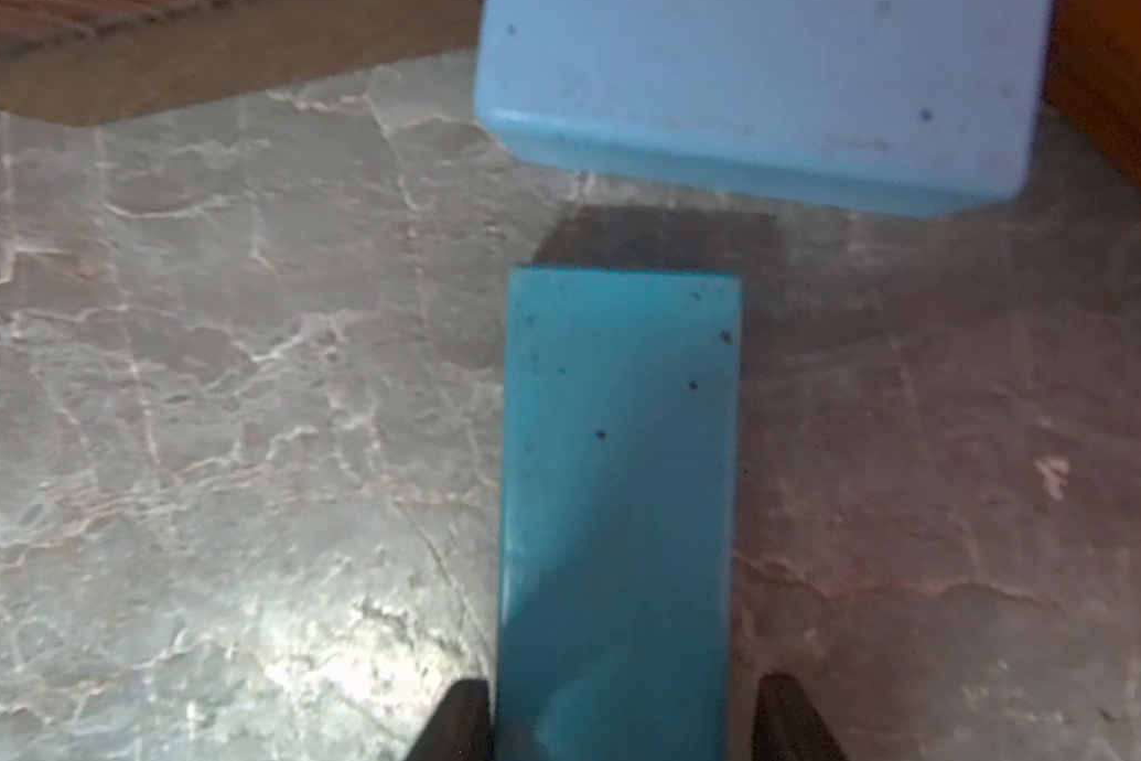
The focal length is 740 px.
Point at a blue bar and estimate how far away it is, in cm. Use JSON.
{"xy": [623, 343], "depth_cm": 9.3}
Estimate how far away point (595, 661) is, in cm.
9.1
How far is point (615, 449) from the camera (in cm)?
9.2
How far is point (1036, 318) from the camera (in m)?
0.10
